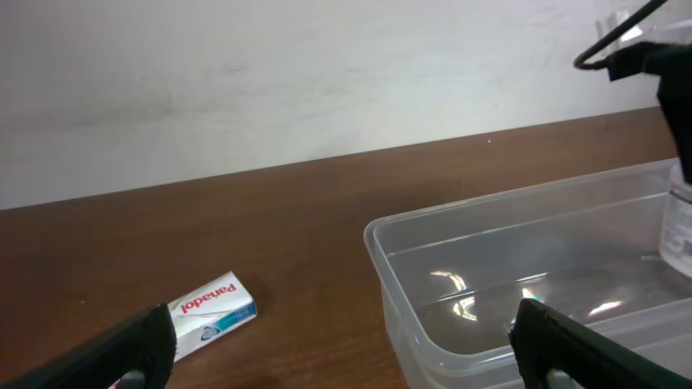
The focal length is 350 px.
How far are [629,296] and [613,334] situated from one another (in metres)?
0.175

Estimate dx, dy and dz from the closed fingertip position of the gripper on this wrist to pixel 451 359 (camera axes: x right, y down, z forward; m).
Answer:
(0.050, 0.043, 0.068)

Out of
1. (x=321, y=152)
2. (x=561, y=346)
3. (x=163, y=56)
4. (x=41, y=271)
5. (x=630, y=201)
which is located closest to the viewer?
(x=561, y=346)

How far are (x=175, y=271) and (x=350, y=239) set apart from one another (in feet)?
0.656

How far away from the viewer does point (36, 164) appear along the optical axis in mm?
540

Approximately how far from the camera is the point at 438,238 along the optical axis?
0.925 feet

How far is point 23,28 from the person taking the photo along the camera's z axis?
1.520 ft

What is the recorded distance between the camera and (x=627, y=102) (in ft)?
2.280

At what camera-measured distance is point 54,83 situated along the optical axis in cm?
49.7

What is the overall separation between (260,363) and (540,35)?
26.03 inches

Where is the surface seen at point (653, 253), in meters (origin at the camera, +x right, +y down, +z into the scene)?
(0.303, 0.057, 0.343)

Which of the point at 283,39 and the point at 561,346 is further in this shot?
the point at 283,39

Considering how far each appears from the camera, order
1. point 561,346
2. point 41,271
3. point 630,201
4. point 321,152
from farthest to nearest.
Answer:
point 321,152
point 41,271
point 630,201
point 561,346

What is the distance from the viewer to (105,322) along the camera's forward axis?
334mm

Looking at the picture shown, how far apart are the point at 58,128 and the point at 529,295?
0.662 m

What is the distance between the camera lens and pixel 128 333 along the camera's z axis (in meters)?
0.076

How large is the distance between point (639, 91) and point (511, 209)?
635 mm

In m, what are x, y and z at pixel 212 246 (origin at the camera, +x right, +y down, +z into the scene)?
(-0.163, 0.063, 0.425)

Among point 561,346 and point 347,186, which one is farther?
point 347,186

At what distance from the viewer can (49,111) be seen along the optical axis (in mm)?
511

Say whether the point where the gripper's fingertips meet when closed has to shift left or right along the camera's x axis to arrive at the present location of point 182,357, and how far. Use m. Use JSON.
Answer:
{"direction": "left", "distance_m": 0.136}

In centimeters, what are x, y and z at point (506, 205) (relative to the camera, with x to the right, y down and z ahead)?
(13.0, 0.9, 28.6)

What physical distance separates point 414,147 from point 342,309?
0.391 m

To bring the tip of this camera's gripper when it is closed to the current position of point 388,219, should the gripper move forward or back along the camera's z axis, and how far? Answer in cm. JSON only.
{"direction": "forward", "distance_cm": 16.8}

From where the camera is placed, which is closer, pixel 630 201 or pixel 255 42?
pixel 630 201

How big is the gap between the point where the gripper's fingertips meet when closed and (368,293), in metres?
0.249

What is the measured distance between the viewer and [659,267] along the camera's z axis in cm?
32.9
